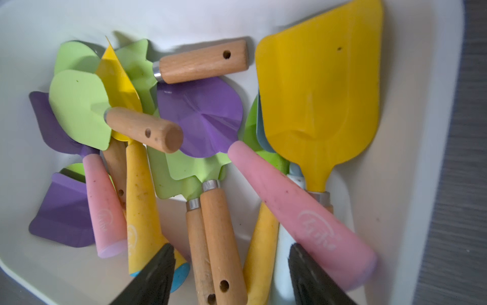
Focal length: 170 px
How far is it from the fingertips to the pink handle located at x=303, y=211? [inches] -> around 1.7 in
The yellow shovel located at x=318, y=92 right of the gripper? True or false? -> true
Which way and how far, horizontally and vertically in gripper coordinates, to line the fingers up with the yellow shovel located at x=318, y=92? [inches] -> right: 1.9 in, up: 2.9 in
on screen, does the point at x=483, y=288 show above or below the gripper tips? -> below
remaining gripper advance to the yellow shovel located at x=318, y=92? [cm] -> around 4.2 cm
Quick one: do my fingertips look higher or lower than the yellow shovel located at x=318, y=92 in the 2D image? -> lower
